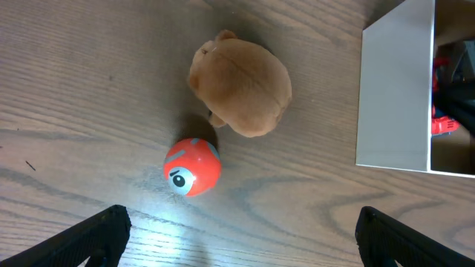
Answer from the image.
Prompt: The box at pixel (398, 145) should sit in the middle of the final image. Adding canvas is not allowed, only trimming: which side, right or left?
Response: Left.

Prompt: Which is safer from a crop that removes the bottom part of the photo, the brown plush toy or the eye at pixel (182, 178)?
Response: The brown plush toy.

Prompt: If the goal is to get the box at pixel (398, 145) farther from the photo's vertical midline, should I tap its right or left side?
Response: Left.

